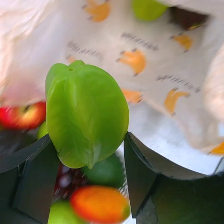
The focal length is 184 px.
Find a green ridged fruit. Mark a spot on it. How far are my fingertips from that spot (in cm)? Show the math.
Where the fingertips would meet: at (91, 135), depth: about 14.9 cm
Green ridged fruit: at (87, 112), depth: about 10.9 cm
Forward = object depth - fingertip depth = 10.9 - 14.9 = -4.0 cm
Right of the fingertips: about -0.1 cm
Down from the fingertips: about -1.8 cm
Distance = sqrt(forward^2 + right^2 + down^2) = sqrt((-4.0)^2 + (-0.1)^2 + (-1.8)^2) = 4.4 cm
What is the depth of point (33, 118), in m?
0.28
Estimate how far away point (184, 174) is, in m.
0.07
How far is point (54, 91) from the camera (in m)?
0.11
